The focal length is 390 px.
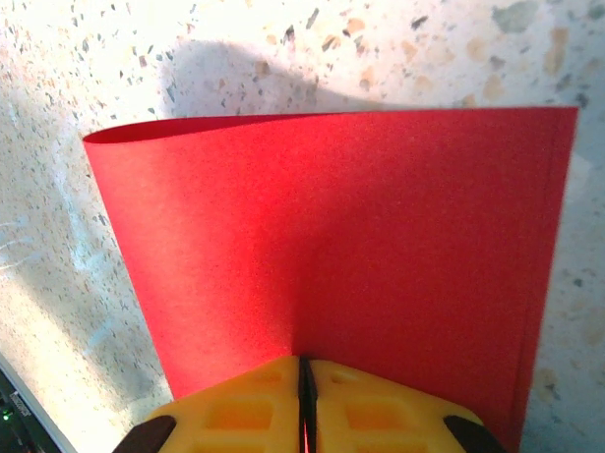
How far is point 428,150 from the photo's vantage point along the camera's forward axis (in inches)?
2.23

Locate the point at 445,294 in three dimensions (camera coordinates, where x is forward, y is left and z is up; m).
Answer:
(0.063, -0.023, -0.011)

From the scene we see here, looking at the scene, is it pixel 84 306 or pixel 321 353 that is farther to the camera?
pixel 84 306

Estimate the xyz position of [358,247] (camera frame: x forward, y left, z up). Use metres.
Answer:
(0.069, -0.010, -0.004)

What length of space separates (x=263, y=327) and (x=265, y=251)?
0.020 metres

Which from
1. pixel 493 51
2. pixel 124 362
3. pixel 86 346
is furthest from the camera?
pixel 86 346

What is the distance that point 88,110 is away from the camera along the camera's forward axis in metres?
0.121

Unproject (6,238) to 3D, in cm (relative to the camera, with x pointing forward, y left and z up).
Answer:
(24.0, 18.6, -0.7)

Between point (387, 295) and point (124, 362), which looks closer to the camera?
point (387, 295)

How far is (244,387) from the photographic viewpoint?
0.072 meters

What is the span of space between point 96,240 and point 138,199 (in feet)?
0.244

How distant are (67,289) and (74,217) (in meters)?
0.057

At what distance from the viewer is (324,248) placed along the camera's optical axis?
0.073 m

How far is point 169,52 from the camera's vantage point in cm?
8.9

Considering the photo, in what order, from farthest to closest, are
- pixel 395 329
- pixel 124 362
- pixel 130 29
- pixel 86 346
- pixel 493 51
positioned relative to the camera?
pixel 86 346, pixel 124 362, pixel 130 29, pixel 395 329, pixel 493 51

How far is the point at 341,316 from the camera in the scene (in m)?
0.076

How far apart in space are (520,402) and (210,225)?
0.218ft

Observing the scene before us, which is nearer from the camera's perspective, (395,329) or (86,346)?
(395,329)

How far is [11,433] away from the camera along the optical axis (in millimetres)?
402

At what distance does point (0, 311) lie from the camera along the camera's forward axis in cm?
33.6

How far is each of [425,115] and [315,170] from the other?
21 millimetres

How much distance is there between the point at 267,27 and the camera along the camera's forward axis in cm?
7.0

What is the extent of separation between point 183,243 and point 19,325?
0.305 meters
